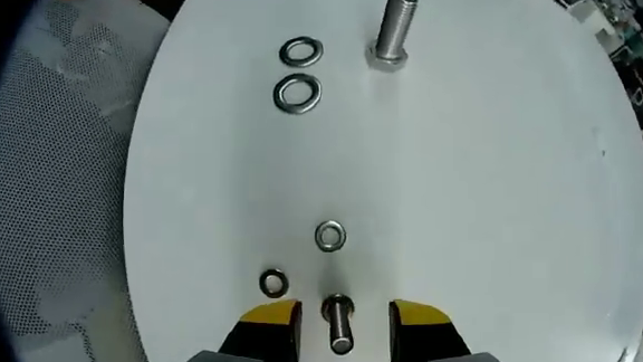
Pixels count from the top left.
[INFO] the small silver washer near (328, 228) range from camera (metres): 0.149
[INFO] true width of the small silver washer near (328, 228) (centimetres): 1.8
